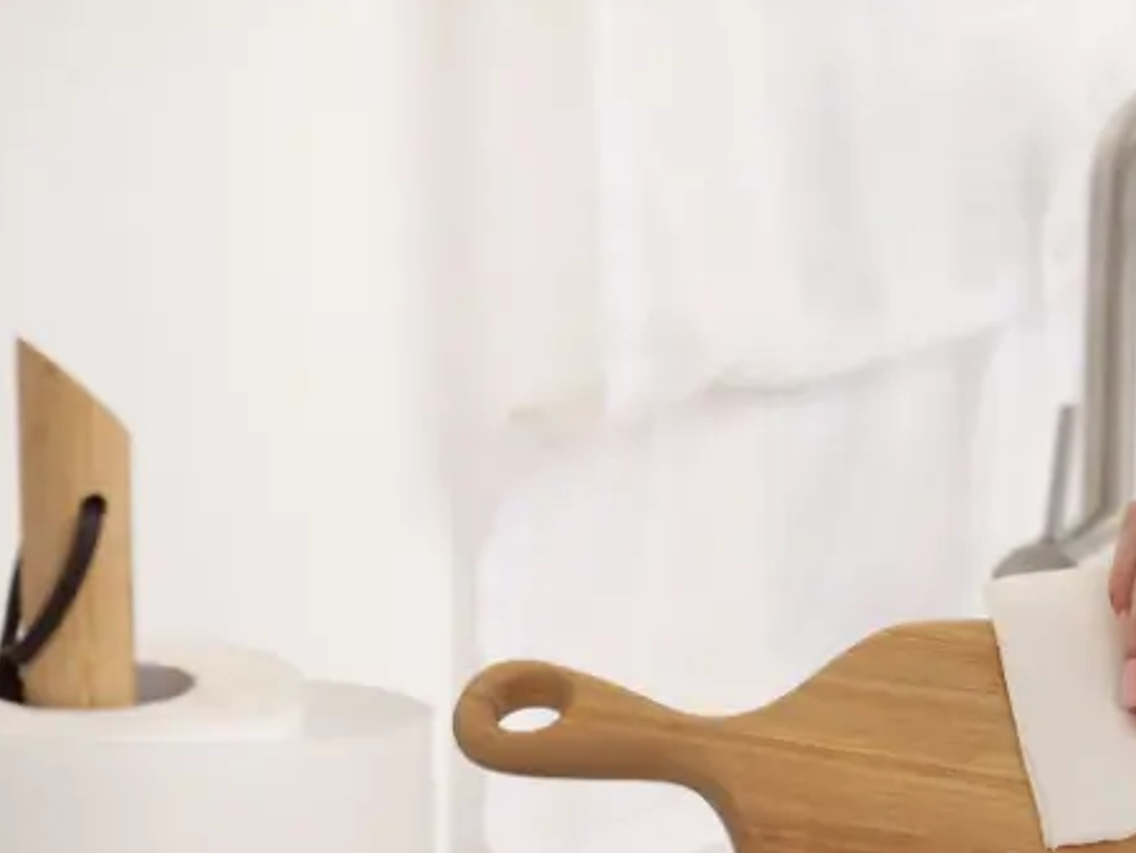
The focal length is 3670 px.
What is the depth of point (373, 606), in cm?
129.8
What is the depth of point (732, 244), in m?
1.39
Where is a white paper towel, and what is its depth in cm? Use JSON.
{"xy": [1089, 712], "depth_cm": 110.2}
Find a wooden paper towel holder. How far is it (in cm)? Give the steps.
Location: (69, 550)
Opposite edges: (61, 368), (72, 707)
Apparent size = sqrt((72 - 61)^2 + (707 - 368)^2) = 339 px
Actual size ≈ 8.3 cm
Depth = focal length * actual size / apparent size = 3670 * 8.3 / 339 = 89.9 cm
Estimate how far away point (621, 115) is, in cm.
132.0
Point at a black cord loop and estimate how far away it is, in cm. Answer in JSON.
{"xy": [51, 608], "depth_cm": 89.2}
